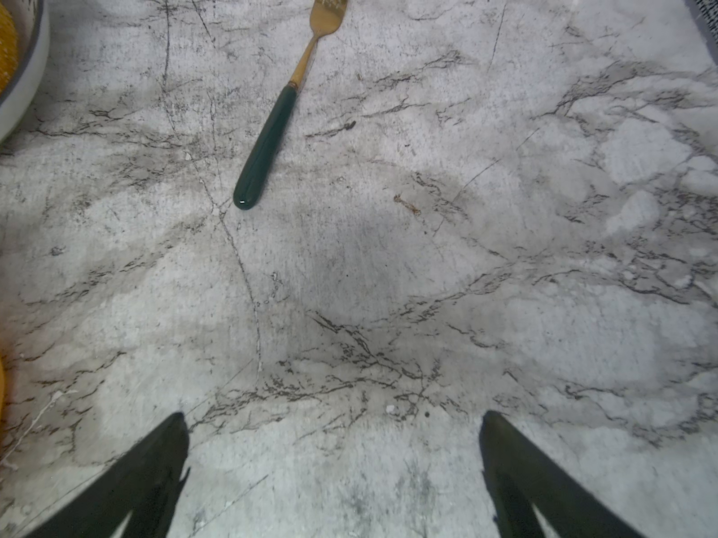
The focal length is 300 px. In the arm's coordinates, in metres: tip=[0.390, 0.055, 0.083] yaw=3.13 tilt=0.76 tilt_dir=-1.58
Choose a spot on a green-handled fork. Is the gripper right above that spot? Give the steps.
Green-handled fork: at (269, 135)
Where the gripper would land: (337, 403)
Error right in the image ≈ -0.044 m
Error up in the image ≈ 0.149 m
Image right, in the arm's axes = (cos(yaw), sin(yaw)) = (cos(3.13), sin(3.13)) = (-1.000, 0.012)
Image up, in the arm's axes = (-sin(yaw), cos(yaw)) = (-0.012, -1.000)
Move = error right × image right + error up × image up = -0.044 × (-1.000, 0.012) + 0.149 × (-0.012, -1.000) = (0.042, -0.150) m
Target = tip + move = (0.390, 0.055) + (0.042, -0.150) = (0.432, -0.095) m
Distance to move = √(0.042² + (-0.150)²) = 0.156 m
Lined up (within 0.02 m)? 0.156 ≥ 0.02, so no
